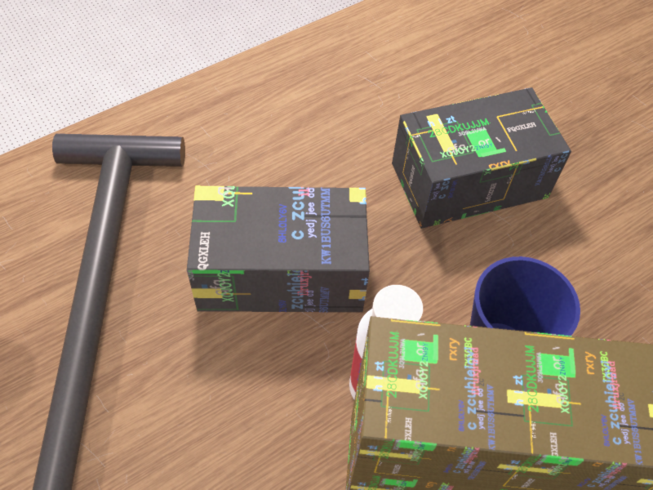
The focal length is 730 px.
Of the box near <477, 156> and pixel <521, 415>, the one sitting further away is the box near <477, 156>.
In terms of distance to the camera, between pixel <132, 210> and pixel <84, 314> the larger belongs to pixel <132, 210>.
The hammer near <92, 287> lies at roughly 555 mm from the camera.
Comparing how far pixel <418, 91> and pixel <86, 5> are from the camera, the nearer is pixel <418, 91>.
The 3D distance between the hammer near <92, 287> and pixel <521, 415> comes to 339 mm.
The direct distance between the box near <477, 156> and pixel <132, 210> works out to 294 mm.
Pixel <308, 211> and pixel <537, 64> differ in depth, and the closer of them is pixel <308, 211>.
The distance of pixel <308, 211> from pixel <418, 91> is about 230 mm.
